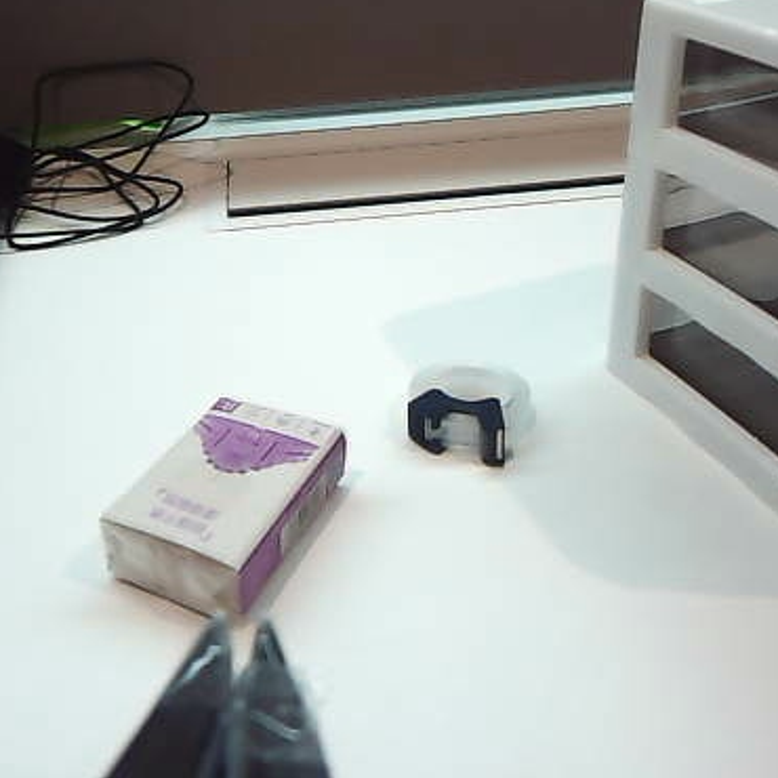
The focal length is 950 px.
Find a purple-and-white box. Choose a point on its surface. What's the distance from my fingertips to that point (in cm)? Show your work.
Where the fingertips would meet: pixel (242, 660), depth ≈ 9.5 cm
Purple-and-white box: pixel (221, 507), depth ≈ 30.8 cm
Ahead = object depth − fingertip depth = 30.8 − 9.5 = 21.3 cm
Right of the fingertips ≈ -2.7 cm
Down from the fingertips ≈ 3.6 cm
Total distance = √(ahead² + right² + down²) = √(21.3² + (-2.7)² + 3.6²) = 21.8 cm
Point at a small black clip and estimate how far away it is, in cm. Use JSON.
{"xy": [427, 411], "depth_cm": 36.7}
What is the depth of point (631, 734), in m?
0.262
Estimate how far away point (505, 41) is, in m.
0.654
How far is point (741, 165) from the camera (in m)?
0.316
